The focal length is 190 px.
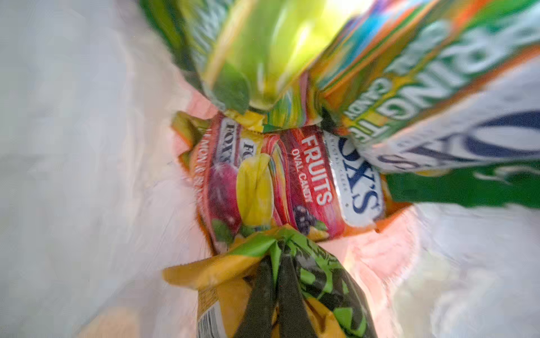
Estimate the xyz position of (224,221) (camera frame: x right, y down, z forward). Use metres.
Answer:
(-0.031, 0.036, 0.119)

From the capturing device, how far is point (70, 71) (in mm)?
130

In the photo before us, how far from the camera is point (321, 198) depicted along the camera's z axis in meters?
0.125

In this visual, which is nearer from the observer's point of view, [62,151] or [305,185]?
[305,185]

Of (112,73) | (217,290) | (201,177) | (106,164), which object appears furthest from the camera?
(106,164)

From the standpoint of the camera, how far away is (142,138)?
0.145 m

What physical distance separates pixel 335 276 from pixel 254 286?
0.149 feet

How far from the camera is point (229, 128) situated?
0.354ft

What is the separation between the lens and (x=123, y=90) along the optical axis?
0.439ft

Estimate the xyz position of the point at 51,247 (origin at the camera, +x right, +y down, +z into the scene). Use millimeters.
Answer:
(-215, 79, 183)

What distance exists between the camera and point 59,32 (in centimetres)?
12.3

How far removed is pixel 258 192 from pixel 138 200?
119mm

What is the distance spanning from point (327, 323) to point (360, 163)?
3.34 inches

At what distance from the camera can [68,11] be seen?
0.389 ft

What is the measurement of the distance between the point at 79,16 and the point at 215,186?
13.4 centimetres

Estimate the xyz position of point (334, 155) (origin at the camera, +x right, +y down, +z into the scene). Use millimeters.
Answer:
(40, -3, 123)

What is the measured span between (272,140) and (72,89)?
14.9cm

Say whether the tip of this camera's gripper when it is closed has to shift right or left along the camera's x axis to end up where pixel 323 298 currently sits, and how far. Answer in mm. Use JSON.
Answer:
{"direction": "right", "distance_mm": 24}

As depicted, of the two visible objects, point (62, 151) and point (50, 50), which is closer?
point (50, 50)

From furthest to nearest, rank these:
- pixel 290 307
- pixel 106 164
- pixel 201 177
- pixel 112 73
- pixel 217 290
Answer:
pixel 106 164 > pixel 112 73 > pixel 201 177 > pixel 217 290 > pixel 290 307

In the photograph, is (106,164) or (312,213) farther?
(106,164)

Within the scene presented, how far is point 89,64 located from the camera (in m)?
0.129

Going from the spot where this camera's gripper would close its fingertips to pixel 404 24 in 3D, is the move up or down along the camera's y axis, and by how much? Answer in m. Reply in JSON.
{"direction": "up", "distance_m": 0.081}

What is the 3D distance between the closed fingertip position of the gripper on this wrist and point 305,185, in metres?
0.052

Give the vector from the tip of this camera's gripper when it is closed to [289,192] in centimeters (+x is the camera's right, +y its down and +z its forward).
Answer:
(1.1, -3.2, 2.8)

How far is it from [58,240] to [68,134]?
0.352 ft

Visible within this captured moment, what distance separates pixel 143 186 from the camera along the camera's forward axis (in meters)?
0.159
